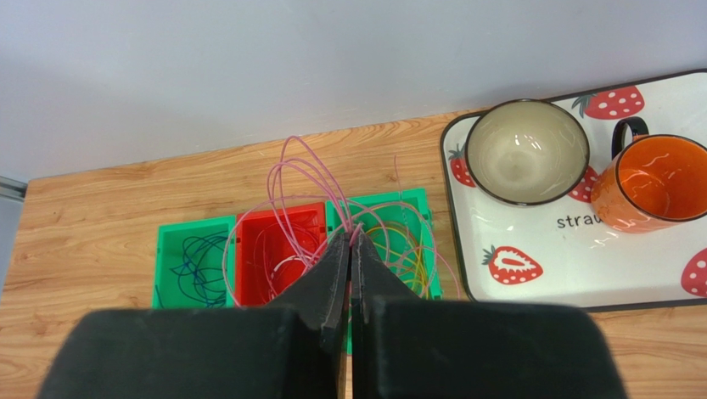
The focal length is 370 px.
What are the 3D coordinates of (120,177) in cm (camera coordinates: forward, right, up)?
(64.5, -41.8, 4.0)

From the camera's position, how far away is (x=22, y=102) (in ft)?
1.503

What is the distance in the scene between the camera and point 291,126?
1.786 ft

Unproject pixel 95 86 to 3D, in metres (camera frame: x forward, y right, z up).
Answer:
(0.433, -0.311, 0.137)

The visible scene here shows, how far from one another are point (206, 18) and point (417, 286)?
14.54 inches

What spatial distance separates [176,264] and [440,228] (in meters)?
0.366

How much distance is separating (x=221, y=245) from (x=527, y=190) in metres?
0.430

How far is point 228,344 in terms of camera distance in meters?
0.032

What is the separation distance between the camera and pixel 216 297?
53.1 centimetres

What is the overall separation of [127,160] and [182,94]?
0.262 metres

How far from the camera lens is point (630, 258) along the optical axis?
416 mm

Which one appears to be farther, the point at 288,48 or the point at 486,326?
the point at 288,48

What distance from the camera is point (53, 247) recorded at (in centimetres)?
63.8

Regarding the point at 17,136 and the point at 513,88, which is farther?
the point at 17,136

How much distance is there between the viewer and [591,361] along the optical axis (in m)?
0.031

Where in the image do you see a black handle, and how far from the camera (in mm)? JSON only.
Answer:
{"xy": [618, 137], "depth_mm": 422}

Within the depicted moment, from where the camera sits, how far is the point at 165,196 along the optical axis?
60.7 cm

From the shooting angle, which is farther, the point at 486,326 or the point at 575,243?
the point at 575,243
